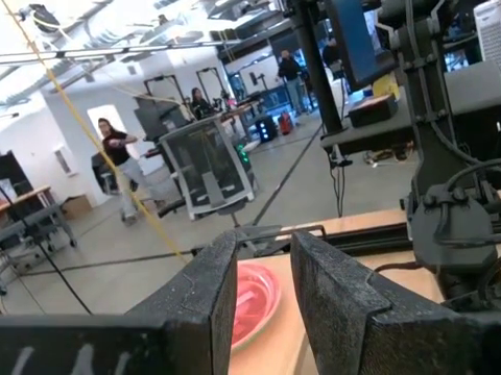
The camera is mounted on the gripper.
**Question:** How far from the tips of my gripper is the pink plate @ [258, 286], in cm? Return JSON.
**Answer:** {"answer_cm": 28.9}

